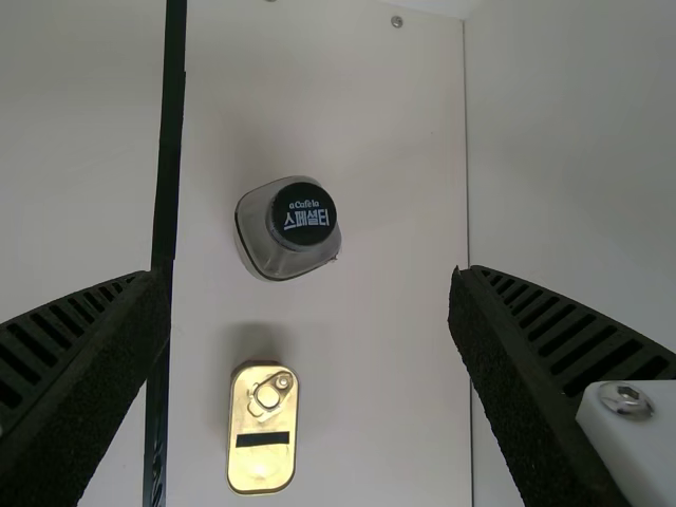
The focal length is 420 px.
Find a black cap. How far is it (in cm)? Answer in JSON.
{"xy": [303, 217], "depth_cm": 23.8}
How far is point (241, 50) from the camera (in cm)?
40.5
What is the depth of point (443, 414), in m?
0.43
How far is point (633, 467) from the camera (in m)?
0.05
